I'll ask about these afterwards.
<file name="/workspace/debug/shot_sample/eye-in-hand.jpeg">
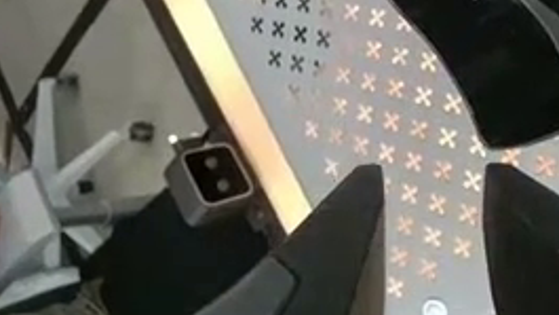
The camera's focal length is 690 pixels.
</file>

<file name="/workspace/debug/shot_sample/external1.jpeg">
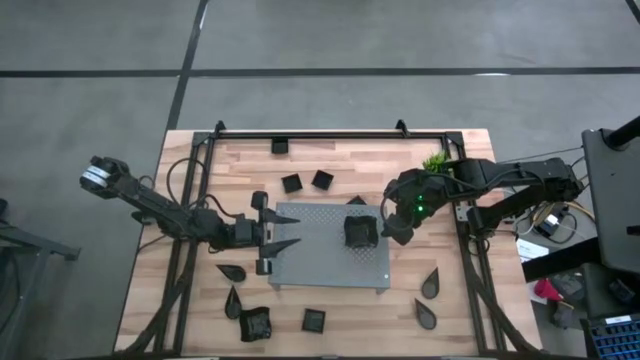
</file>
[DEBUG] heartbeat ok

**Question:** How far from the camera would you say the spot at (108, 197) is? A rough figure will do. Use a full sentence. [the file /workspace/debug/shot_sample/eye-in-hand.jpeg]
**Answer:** Seen from the camera, the spot at (108, 197) lies at a depth of 2199 mm.

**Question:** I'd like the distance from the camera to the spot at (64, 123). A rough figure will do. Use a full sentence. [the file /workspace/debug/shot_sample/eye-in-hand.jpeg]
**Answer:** Judging by eye, the spot at (64, 123) is 2313 mm from the camera.

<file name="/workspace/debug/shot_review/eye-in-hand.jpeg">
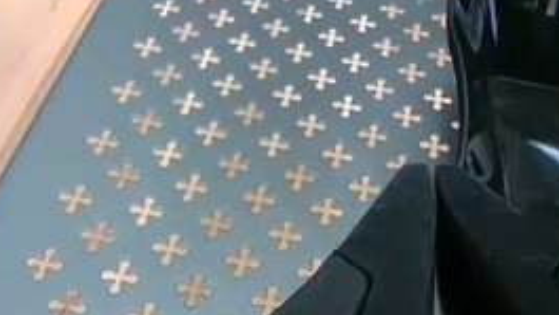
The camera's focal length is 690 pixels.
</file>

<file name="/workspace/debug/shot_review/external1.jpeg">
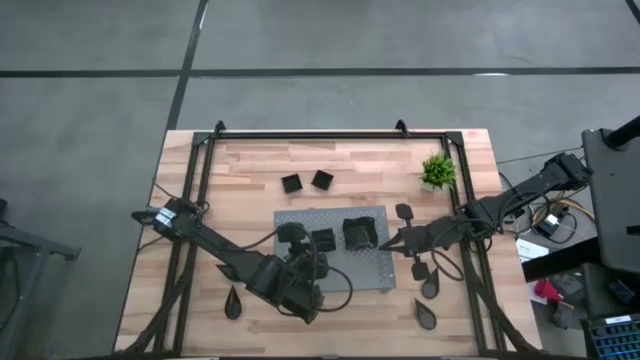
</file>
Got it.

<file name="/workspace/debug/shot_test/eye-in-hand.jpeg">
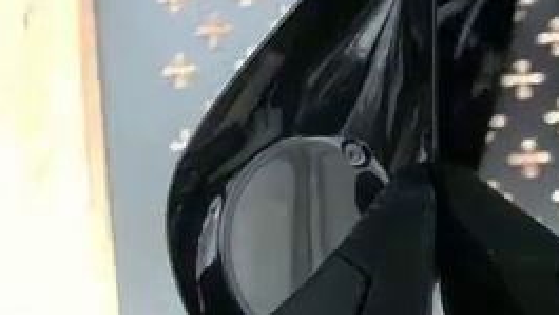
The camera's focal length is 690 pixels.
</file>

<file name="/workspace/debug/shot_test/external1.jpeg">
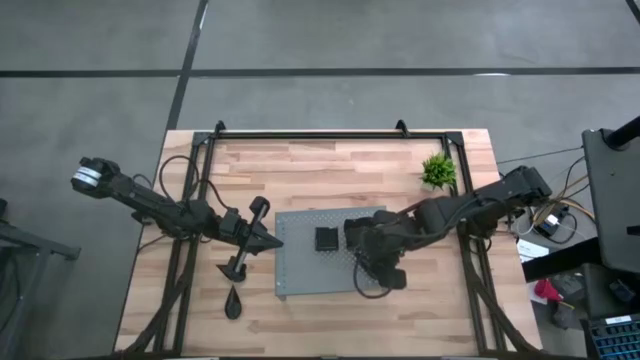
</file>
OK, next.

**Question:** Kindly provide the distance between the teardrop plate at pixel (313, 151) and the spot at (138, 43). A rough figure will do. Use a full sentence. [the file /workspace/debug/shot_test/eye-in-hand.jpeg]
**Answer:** distance from the teardrop plate at pixel (313, 151) to the spot at (138, 43) is roughly 50 mm

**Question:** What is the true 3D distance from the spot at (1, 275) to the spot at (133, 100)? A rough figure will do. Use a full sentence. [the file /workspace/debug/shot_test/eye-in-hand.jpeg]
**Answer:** Measured in 3D, the distance from the spot at (1, 275) to the spot at (133, 100) is 222 mm.

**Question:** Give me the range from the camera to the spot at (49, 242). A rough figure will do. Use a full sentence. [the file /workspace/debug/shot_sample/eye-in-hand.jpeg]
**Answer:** The spot at (49, 242) has a depth from the camera of 951 mm.

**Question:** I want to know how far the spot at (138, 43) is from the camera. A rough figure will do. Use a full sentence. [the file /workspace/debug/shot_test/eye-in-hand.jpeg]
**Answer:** The z-distance from the camera to the spot at (138, 43) is 152 mm.

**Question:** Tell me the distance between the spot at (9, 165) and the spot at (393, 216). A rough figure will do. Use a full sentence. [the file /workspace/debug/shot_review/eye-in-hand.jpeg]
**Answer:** The straight-line distance between the spot at (9, 165) and the spot at (393, 216) is 112 mm.

